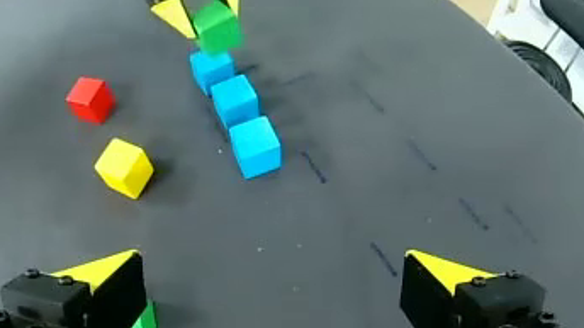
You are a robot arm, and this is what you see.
### To pick up the blue cube located at (258, 150), how wide is it across in inches?
1.3 in

### please estimate depth for the blue cube located at (258, 150)
[inches]
9.9 in

